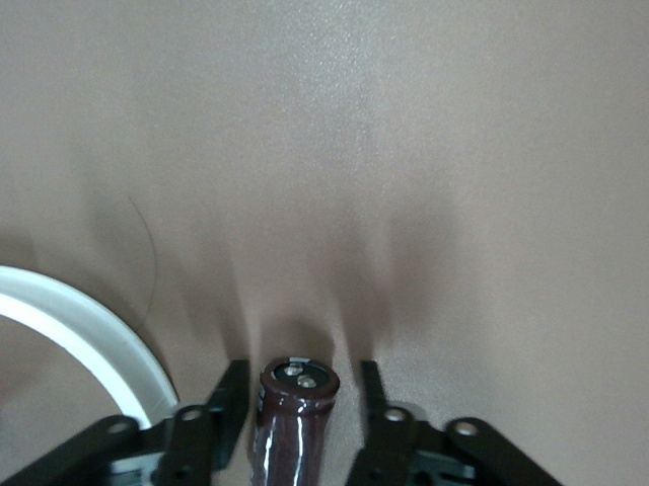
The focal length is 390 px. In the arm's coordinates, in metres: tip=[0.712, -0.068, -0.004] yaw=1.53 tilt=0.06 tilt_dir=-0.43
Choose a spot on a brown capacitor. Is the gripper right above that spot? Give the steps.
Brown capacitor: pixel (293, 415)
Spot straight below the gripper: (303, 395)
Error right in the image ≈ 0.000 m
Error up in the image ≈ 0.010 m, ignoring height (the point only appears below the landing spot because of the viewpoint)
Image right, in the arm's axes = (cos(yaw), sin(yaw)) = (cos(1.53), sin(1.53)) = (0.041, 0.999)
Image up, in the arm's axes = (-sin(yaw), cos(yaw)) = (-0.999, 0.041)
Move = error right * image right + error up * image up = 0.000 * (0.041, 0.999) + 0.010 * (-0.999, 0.041) = (-0.010, 0.000) m
Goal = tip + move = (0.712, -0.068) + (-0.010, 0.000) = (0.702, -0.068) m
Distance to move = sqrt((-0.010)^2 + 0.000^2) = 0.010 m
Lined up (within 0.02 m)? 0.010 < 0.02, so yes
